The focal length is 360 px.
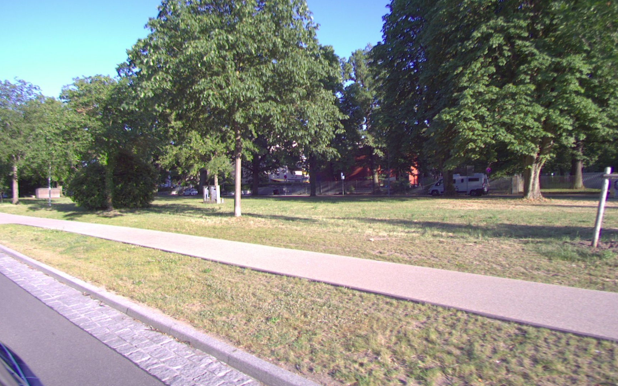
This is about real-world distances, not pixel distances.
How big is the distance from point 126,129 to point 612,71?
1868 cm

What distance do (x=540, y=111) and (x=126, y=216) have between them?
19202 mm

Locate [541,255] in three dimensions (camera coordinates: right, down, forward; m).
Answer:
(3.75, 0.98, 5.95)

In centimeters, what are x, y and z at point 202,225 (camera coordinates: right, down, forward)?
(-349, 102, 1169)

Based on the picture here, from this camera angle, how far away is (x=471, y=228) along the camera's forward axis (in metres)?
9.98

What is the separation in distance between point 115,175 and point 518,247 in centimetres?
2092

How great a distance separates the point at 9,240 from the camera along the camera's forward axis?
10.3 metres

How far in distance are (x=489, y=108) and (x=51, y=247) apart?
17807 mm

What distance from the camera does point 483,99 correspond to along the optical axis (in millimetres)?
16872

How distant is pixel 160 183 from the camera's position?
22.1 meters

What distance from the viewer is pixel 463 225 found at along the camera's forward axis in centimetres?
1074

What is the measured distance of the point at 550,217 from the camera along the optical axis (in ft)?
40.6

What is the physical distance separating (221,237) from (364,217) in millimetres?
5908

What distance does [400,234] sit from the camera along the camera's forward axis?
352 inches

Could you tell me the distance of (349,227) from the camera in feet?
34.6

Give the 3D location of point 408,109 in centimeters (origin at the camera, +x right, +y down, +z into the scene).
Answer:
(732, -603, 2657)

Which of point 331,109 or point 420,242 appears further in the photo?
point 331,109

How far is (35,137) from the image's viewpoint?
3017 centimetres

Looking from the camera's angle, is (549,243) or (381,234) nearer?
(549,243)

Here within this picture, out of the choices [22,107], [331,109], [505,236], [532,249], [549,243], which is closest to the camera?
[532,249]

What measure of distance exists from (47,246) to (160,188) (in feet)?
43.8

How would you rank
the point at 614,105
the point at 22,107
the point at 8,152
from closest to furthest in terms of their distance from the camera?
the point at 614,105 < the point at 8,152 < the point at 22,107

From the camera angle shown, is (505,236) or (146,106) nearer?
(505,236)
